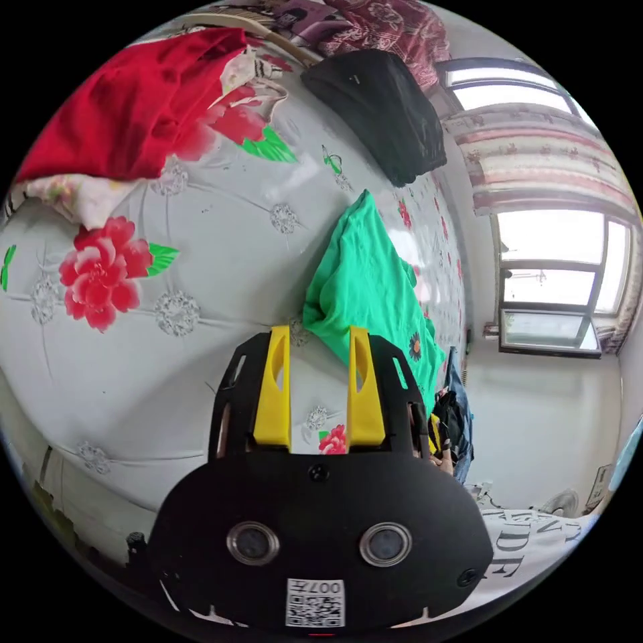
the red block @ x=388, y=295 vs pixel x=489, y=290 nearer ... No red block in view
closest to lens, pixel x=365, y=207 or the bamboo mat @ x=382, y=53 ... No bamboo mat in view
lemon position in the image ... Not in frame
